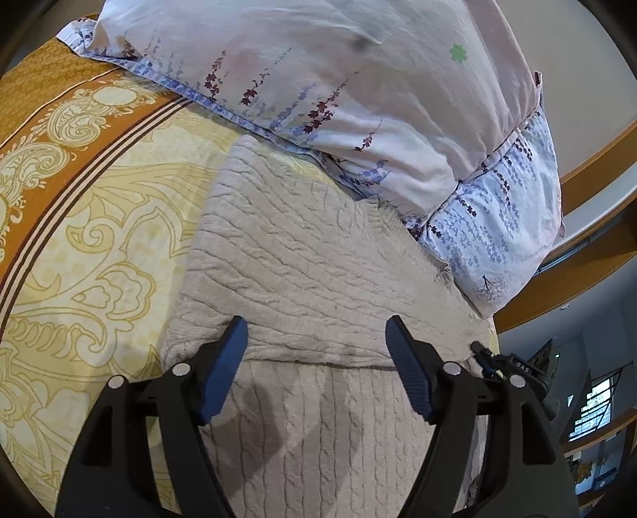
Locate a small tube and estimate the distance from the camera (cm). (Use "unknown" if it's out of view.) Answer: unknown
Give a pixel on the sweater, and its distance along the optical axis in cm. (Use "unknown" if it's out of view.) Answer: column 319, row 263, 18.1cm
